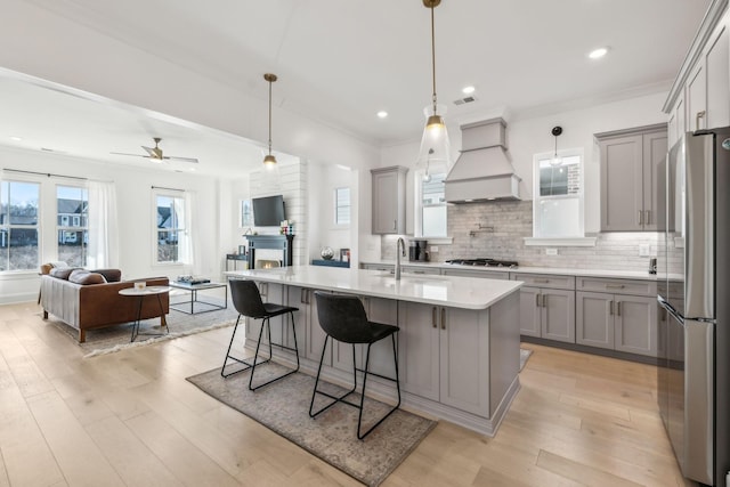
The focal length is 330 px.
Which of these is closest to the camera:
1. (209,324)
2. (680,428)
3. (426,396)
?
(680,428)

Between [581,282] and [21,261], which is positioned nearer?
[581,282]

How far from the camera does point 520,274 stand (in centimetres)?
396

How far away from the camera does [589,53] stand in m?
3.13

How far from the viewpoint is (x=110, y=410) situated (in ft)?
7.98

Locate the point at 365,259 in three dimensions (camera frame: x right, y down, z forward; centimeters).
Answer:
(1, 28, 576)

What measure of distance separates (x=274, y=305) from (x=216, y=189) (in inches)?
288

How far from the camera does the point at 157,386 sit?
9.28 ft

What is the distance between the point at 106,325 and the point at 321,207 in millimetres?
4082

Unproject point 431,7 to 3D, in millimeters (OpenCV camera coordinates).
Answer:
(501, -1773, 2490)

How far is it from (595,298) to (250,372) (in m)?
3.63

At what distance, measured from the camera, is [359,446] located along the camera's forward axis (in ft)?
6.61

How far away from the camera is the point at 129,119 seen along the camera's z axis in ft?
15.1

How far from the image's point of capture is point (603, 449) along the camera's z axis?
2.01 metres

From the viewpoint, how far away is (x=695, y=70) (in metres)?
2.29

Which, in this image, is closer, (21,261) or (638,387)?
(638,387)

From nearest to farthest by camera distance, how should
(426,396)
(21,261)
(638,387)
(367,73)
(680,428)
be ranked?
(680,428) < (426,396) < (638,387) < (367,73) < (21,261)

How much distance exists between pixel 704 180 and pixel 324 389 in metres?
2.74

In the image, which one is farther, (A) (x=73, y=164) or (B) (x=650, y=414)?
(A) (x=73, y=164)

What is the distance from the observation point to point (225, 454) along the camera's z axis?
1.94 m

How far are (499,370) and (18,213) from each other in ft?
28.5

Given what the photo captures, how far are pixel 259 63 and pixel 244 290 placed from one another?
228 centimetres

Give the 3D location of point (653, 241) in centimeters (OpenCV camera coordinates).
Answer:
(325, -3, 374)
